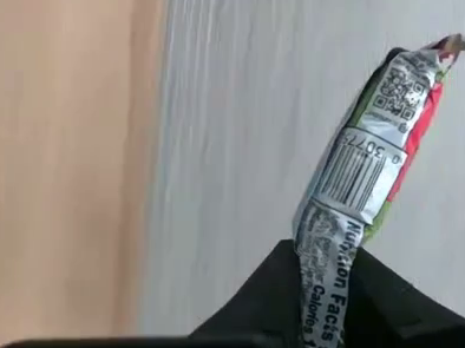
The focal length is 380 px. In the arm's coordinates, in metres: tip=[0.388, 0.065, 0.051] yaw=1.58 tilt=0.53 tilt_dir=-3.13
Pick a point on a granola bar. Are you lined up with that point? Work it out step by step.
Granola bar: at (364, 176)
Going straight down, the gripper lands at: (297, 254)
Error right in the picture ≈ 0.009 m
Error up in the picture ≈ 0.017 m
Picture right, in the arm's axes = (cos(yaw), sin(yaw)) = (cos(1.58), sin(1.58)) = (-0.009, 1.000)
Picture up, in the arm's axes = (-sin(yaw), cos(yaw)) = (-1.000, -0.009)
Move = error right × picture right + error up × picture up = 0.009 × (-0.009, 1.000) + 0.017 × (-1.000, -0.009) = (-0.017, 0.009) m
New position = tip + move = (0.388, 0.065) + (-0.017, 0.009) = (0.371, 0.074) m
Distance to move = √((-0.017)² + 0.009²) = 0.019 m
Lined up (within 0.02 m)? 0.019 < 0.02, so yes
